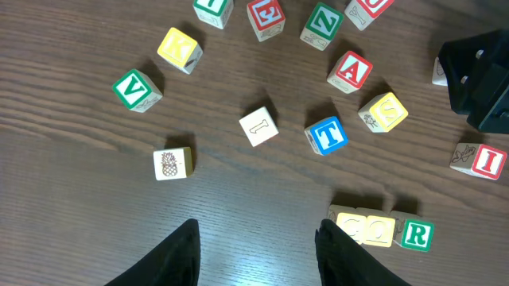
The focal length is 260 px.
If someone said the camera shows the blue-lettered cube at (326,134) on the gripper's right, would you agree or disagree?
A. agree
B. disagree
A. agree
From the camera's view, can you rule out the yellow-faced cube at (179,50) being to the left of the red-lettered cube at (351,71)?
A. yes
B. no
B. no
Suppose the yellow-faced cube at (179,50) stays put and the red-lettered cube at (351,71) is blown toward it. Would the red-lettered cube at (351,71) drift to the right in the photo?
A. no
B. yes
A. no
